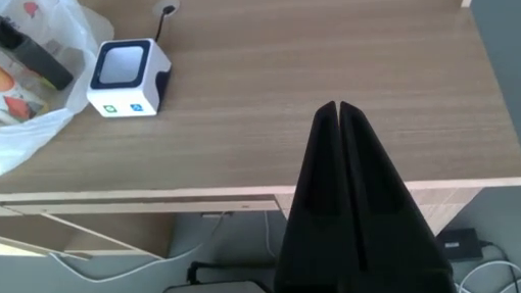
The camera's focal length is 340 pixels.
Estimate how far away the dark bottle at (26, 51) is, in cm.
54.4
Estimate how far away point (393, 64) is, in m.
0.505
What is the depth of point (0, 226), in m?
0.833
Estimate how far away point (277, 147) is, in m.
0.447
